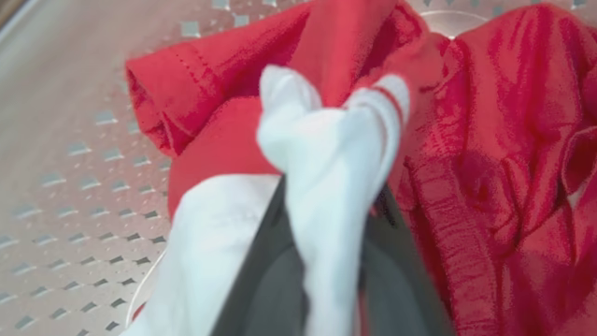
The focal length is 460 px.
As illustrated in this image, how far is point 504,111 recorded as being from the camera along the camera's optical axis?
173 millimetres

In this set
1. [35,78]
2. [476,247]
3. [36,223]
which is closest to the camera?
[35,78]

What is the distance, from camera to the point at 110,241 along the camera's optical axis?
171 millimetres

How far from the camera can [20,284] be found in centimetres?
14.9

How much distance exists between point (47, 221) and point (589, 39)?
0.658 ft

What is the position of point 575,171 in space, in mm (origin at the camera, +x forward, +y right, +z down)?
(158, 98, 1)

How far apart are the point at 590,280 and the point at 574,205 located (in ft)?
0.082

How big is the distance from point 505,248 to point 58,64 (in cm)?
15.1

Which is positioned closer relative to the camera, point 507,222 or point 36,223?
point 36,223

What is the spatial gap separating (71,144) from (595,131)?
170 millimetres

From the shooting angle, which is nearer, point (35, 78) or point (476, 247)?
point (35, 78)

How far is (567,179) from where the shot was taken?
157 mm

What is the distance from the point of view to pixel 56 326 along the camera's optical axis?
0.173 metres

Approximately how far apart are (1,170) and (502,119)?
0.541ft

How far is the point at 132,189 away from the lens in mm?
163

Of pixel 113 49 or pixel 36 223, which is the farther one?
pixel 36 223

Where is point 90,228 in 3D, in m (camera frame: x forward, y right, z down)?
(0.159, -0.070, 0.020)

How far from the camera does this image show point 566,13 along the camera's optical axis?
0.168 metres

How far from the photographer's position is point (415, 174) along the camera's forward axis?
0.571ft

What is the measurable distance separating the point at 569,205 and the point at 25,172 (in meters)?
0.170

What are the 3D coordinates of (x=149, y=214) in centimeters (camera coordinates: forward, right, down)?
(17.8, -5.6, 1.7)

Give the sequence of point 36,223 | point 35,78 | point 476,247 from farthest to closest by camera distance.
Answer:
point 476,247 > point 36,223 > point 35,78

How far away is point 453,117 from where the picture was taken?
180mm
